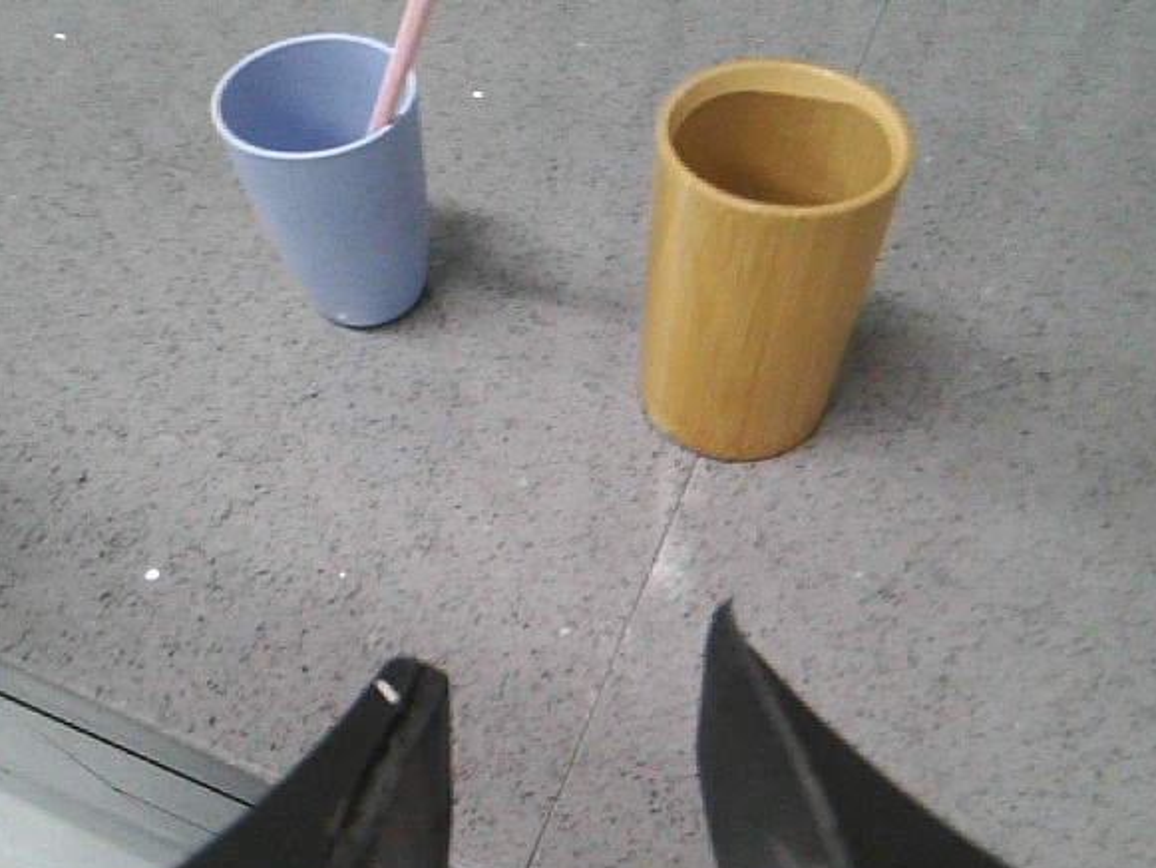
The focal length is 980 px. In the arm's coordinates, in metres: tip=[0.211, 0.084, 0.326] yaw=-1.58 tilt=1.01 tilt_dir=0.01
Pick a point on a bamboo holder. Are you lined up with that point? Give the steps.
Bamboo holder: at (780, 158)
Going straight down, the gripper lands: below the image
Offset right in the image ≈ 0.078 m
Offset up in the image ≈ 0.260 m
Image right, in the arm's axes = (cos(yaw), sin(yaw)) = (cos(-1.58), sin(-1.58)) = (-0.009, -1.000)
Image up, in the arm's axes = (-sin(yaw), cos(yaw)) = (1.000, -0.009)
Move = offset right × image right + offset up × image up = 0.078 × (-0.009, -1.000) + 0.260 × (1.000, -0.009) = (0.259, -0.080) m
New position = tip + move = (0.211, 0.084) + (0.259, -0.080) = (0.470, 0.004) m
Length of the move = √(0.259² + (-0.080)²) = 0.271 m
Lined up (within 0.02 m)? 0.271 ≥ 0.02, so no
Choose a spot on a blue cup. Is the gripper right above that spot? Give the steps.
Blue cup: at (333, 190)
Going straight down, the gripper lands: below the image
Offset right in the image ≈ -0.090 m
Offset up in the image ≈ 0.261 m
Image right, in the arm's axes = (cos(yaw), sin(yaw)) = (cos(-1.58), sin(-1.58)) = (-0.009, -1.000)
Image up, in the arm's axes = (-sin(yaw), cos(yaw)) = (1.000, -0.009)
Move = offset right × image right + offset up × image up = -0.090 × (-0.009, -1.000) + 0.261 × (1.000, -0.009) = (0.262, 0.088) m
New position = tip + move = (0.211, 0.084) + (0.262, 0.088) = (0.473, 0.172) m
Length of the move = √(0.262² + 0.088²) = 0.276 m
Lined up (within 0.02 m)? 0.276 ≥ 0.02, so no
